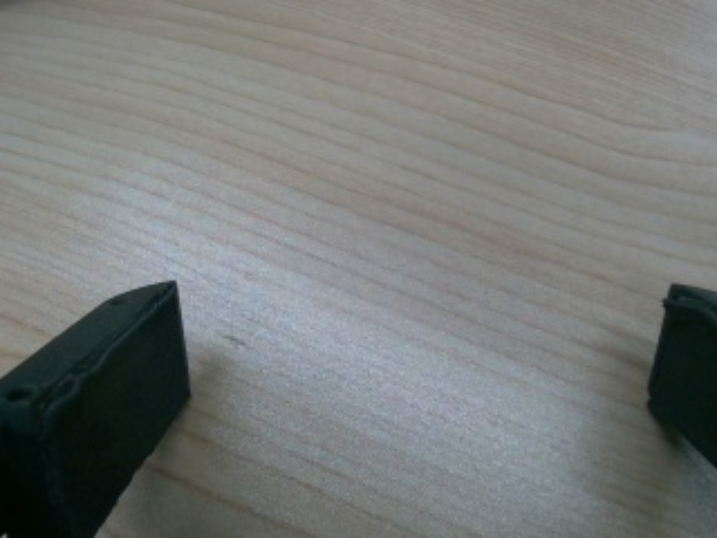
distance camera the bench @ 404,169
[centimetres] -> 12.0cm
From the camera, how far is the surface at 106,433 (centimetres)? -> 6.4cm
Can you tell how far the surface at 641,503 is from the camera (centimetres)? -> 8.5cm
